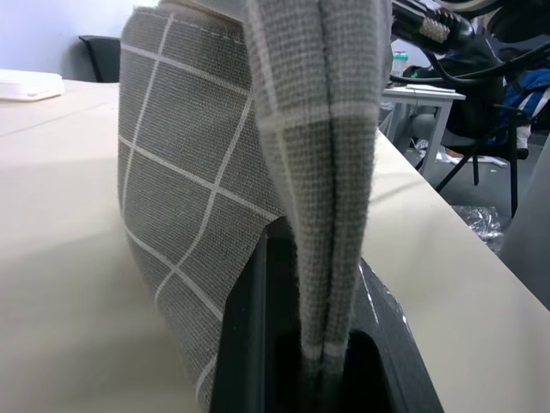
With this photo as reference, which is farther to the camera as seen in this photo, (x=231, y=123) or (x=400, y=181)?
(x=400, y=181)

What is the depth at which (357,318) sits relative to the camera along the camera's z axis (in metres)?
0.061

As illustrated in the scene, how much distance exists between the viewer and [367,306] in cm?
6.4

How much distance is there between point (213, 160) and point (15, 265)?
0.129 m

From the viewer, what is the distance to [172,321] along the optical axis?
0.367 ft

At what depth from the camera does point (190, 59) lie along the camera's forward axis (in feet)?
0.357

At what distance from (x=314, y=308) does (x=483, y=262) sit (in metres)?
0.198

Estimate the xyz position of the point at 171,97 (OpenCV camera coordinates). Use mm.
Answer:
(-35, -38, 116)

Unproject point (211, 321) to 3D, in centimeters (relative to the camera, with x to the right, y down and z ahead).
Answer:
(-1.8, 3.2, 9.7)

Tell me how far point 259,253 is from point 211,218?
0.141 feet

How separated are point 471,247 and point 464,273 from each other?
0.035m

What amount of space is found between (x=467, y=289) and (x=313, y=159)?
17.3cm

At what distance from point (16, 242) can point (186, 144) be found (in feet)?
0.445

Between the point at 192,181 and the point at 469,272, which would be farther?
the point at 469,272

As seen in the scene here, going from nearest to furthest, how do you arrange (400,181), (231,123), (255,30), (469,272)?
(255,30)
(231,123)
(469,272)
(400,181)

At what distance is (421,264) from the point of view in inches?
8.05

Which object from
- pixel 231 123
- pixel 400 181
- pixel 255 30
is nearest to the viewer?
pixel 255 30

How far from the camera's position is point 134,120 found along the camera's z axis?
132 millimetres

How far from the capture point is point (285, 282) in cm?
6.6

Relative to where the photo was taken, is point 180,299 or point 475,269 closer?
point 180,299

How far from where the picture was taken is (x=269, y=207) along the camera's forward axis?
0.325 ft

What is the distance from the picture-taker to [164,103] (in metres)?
0.119

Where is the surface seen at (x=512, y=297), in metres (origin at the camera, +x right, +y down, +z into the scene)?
(0.131, 0.048, 0.182)
